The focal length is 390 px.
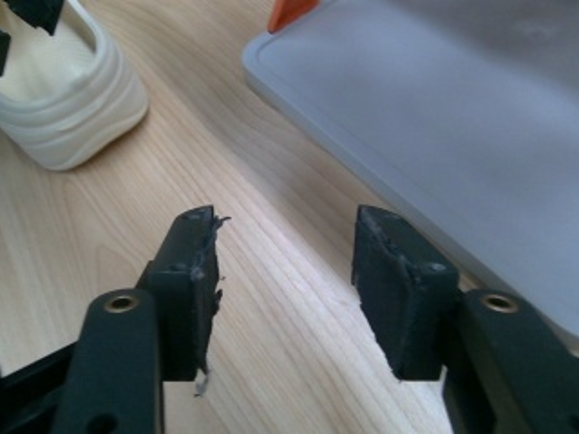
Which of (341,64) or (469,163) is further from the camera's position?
(341,64)

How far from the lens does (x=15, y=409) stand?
57 millimetres

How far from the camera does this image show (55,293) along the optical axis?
0.639 ft

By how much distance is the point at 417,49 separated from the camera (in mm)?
238

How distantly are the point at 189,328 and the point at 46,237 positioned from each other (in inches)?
7.28

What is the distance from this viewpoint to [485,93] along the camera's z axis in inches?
8.42

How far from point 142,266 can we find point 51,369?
140mm

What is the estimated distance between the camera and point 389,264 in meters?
0.083

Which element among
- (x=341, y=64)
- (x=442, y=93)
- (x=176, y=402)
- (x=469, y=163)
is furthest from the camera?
(x=341, y=64)

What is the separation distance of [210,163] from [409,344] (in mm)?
171

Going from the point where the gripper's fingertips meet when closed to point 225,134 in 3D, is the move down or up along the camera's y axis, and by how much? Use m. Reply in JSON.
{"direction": "up", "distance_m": 0.056}

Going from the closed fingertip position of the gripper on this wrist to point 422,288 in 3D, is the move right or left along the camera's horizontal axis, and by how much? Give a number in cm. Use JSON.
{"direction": "right", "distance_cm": 2.6}

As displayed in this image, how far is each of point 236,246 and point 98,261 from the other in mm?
75

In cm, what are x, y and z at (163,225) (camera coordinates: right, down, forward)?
(-6.8, 0.4, 20.8)

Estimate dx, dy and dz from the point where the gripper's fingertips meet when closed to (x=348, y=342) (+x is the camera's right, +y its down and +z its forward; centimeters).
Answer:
(2.6, 4.7, 5.6)

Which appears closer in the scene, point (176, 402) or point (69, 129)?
point (176, 402)

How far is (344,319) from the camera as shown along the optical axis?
0.174m

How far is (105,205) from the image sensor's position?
0.219 meters

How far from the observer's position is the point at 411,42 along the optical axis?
24.2cm

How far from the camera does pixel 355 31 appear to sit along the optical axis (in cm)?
25.3

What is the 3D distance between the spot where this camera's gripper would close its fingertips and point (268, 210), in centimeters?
9.3

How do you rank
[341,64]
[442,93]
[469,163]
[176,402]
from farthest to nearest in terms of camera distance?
[341,64] > [442,93] > [469,163] > [176,402]

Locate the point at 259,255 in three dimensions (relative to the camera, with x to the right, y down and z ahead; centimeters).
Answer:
(-1.5, 1.9, 19.3)

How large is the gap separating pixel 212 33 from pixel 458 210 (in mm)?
213

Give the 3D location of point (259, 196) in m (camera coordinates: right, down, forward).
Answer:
(-0.016, -0.011, 0.210)

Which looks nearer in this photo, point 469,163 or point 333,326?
point 333,326

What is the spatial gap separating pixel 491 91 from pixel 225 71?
6.26 inches
